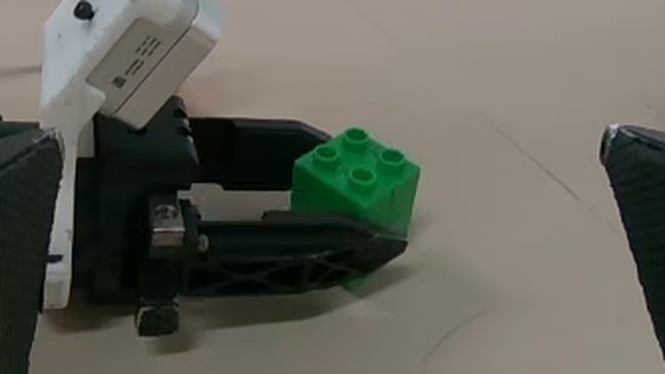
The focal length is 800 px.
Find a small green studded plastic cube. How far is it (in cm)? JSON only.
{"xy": [351, 174], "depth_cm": 24.6}
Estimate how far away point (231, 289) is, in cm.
23.6
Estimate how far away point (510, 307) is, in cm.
25.9
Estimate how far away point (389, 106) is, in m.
0.352
